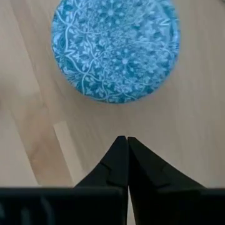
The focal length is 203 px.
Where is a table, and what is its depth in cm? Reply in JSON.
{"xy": [35, 155], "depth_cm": 28.3}
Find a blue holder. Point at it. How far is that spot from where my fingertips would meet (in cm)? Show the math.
Where the fingertips would meet: at (128, 146), depth ≈ 10.9 cm
Blue holder: at (115, 48), depth ≈ 8.5 cm
Ahead = object depth − fingertip depth = 8.5 − 10.9 = -2.4 cm
Right of the fingertips ≈ -0.8 cm
Down from the fingertips ≈ -4.5 cm
Straight-line distance = √(ahead² + right² + down²) = √((-2.4)² + (-0.8)² + (-4.5)²) = 5.2 cm
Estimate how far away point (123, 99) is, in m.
0.090
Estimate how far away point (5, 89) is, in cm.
26.8
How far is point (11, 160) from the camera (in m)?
0.281
